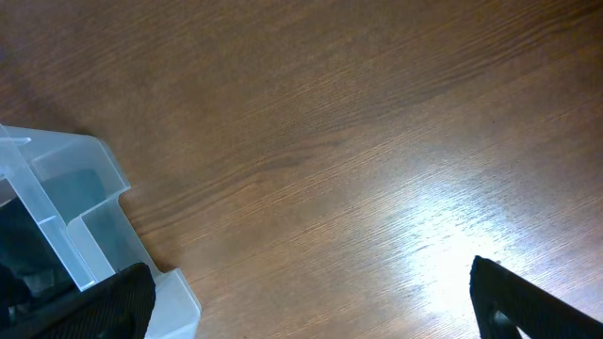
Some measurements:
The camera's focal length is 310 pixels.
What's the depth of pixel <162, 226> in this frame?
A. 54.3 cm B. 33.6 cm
B
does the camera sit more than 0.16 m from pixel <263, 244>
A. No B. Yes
B
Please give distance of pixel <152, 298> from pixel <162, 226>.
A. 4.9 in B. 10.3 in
B
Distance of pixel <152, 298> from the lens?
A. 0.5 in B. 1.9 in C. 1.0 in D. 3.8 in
D
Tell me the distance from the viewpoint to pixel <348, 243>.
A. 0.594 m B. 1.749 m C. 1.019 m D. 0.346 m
D
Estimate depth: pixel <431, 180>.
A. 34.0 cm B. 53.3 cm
A
